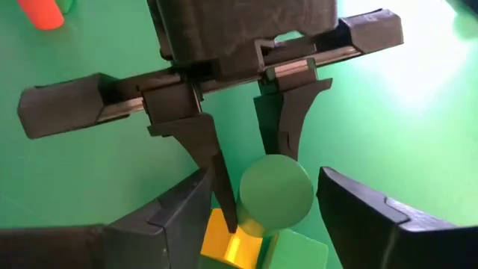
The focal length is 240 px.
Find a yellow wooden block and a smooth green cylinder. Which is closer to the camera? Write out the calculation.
Yellow wooden block: pixel (233, 249), depth ≈ 13.7 cm
Smooth green cylinder: pixel (276, 190), depth ≈ 9.4 cm
Compare the depths: 9.4 < 13.7
Answer: smooth green cylinder
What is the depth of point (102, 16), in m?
0.282
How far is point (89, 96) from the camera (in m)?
0.095
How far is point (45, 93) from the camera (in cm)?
9.3
